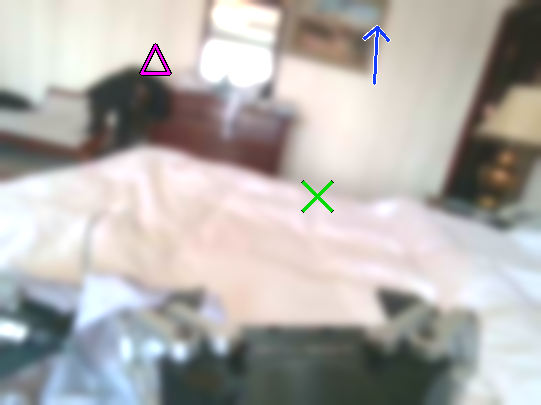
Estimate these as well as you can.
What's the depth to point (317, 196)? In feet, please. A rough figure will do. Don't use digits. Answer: five feet
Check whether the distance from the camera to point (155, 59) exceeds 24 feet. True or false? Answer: false
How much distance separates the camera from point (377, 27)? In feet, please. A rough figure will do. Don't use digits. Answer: eleven feet
